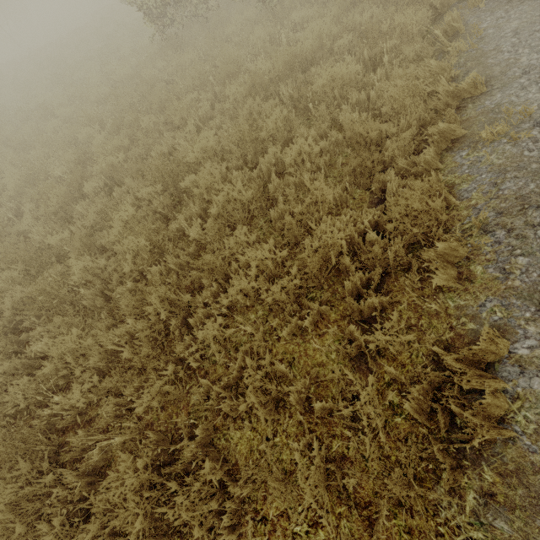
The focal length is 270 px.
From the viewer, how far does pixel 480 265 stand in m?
2.49

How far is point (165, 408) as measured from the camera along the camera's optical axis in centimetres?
305

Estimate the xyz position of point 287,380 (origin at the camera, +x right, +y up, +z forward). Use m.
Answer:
(0.18, -1.15, 2.79)

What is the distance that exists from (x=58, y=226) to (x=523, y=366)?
711 centimetres

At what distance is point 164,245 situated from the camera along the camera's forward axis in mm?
4121

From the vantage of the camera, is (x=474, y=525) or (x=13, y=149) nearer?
(x=474, y=525)

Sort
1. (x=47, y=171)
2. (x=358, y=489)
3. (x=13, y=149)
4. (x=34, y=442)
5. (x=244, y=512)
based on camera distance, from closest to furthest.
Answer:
1. (x=358, y=489)
2. (x=244, y=512)
3. (x=34, y=442)
4. (x=47, y=171)
5. (x=13, y=149)

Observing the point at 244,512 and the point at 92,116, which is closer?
the point at 244,512

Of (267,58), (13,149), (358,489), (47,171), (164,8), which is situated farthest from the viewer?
(13,149)

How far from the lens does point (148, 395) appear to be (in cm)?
250

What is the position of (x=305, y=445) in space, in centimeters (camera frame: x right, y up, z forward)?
(32, -155, 239)

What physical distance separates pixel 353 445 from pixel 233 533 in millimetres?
1202

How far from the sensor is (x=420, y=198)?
9.14ft

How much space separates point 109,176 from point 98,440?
5.34 metres

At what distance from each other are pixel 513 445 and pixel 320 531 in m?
1.56

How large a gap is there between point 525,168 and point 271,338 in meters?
3.08

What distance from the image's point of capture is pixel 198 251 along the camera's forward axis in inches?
166

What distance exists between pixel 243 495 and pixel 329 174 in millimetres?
4075

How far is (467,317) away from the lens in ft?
7.84

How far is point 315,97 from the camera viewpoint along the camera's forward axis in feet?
15.5

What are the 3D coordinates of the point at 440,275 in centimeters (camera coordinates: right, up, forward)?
(164, -5, 259)

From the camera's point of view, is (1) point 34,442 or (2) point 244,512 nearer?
(2) point 244,512

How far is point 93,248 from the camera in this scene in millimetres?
4766
